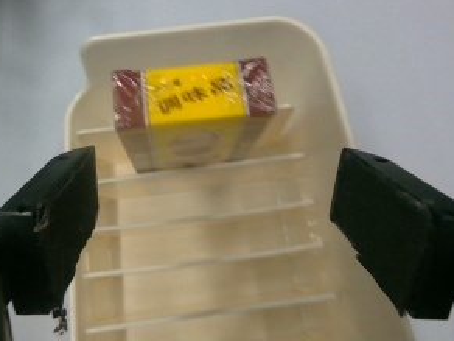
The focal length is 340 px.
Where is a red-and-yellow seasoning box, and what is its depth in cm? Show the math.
Pixel: (195, 111)
Edge pixels: (115, 122), (276, 108)
Span in the image = √((276 − 115)² + (122 − 108)²) = 162 px
Real span ≈ 5.8 cm
Distance = focal length × real span ÷ span in the image = 340 × 5.8 ÷ 162 = 12.2 cm
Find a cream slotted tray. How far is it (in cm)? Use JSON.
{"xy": [216, 260], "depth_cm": 22.1}
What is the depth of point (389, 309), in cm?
13.5
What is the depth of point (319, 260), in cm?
17.6
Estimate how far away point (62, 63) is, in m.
0.272
